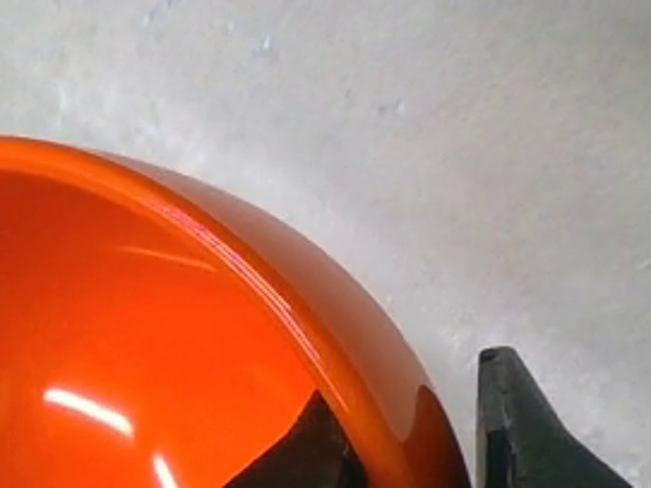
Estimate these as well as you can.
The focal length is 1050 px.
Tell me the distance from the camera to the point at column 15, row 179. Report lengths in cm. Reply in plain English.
Depth: 13.6 cm.
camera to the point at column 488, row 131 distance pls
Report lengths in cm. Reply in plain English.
Close to 26.1 cm.
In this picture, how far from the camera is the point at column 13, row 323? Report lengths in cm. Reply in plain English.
That's 16.1 cm.
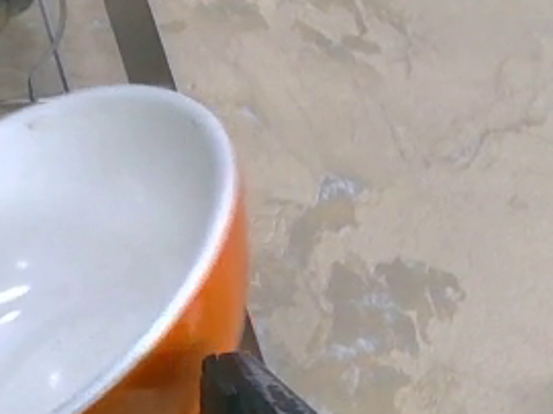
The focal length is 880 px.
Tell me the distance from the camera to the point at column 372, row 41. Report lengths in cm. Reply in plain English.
Depth: 41.3 cm.
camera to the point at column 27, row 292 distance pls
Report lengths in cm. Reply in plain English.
Close to 18.2 cm.
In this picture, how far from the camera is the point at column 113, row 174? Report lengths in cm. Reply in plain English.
That's 18.2 cm.
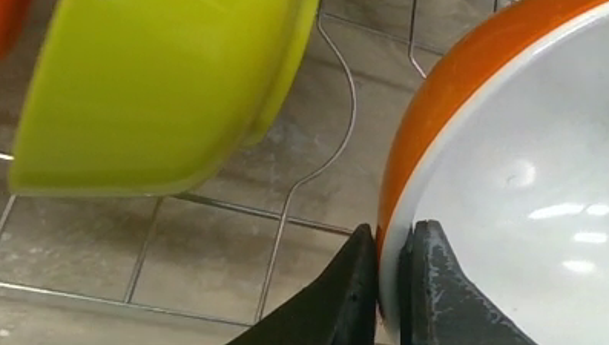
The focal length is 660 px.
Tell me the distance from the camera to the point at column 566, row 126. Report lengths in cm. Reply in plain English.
Depth: 16.0 cm.
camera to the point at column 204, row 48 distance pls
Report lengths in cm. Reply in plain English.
Close to 14.7 cm.
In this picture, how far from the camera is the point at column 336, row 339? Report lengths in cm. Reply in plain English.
That's 8.6 cm.
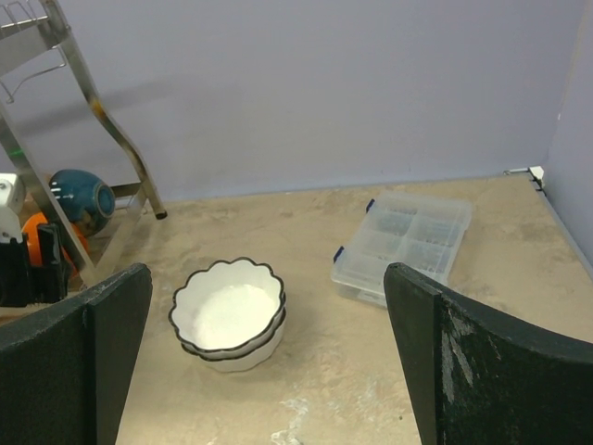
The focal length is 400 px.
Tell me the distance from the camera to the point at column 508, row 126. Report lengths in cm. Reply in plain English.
Depth: 68.6 cm.
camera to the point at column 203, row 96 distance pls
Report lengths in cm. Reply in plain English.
Close to 70.6 cm.
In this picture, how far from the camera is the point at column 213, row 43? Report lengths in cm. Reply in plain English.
That's 65.0 cm.
